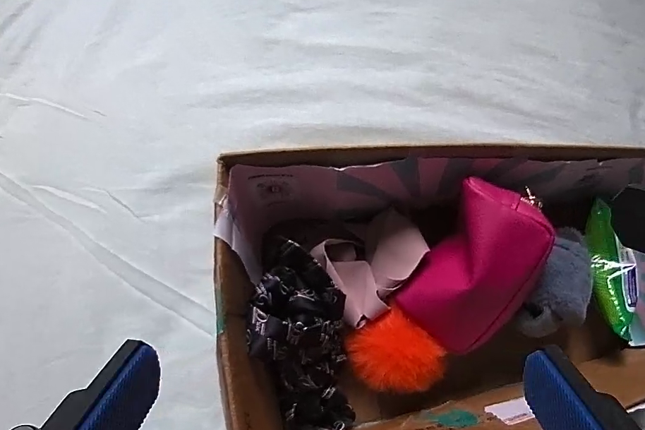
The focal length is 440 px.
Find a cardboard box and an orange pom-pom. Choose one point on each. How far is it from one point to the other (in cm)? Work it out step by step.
Cardboard box: pixel (266, 412), depth ≈ 23.3 cm
Orange pom-pom: pixel (396, 356), depth ≈ 25.1 cm
Gap across the image ≈ 8.2 cm
Depth gap = 25.1 - 23.3 = 1.8 cm
Distance = √(gap across the image² + depth gap²) = √(8.2² + 1.8²) = 8.4 cm
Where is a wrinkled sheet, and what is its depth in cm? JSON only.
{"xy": [132, 109], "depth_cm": 33.1}
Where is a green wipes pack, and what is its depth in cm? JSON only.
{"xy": [612, 278], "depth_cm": 27.3}
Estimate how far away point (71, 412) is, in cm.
7.7
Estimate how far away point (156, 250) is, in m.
0.303
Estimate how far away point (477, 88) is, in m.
0.361
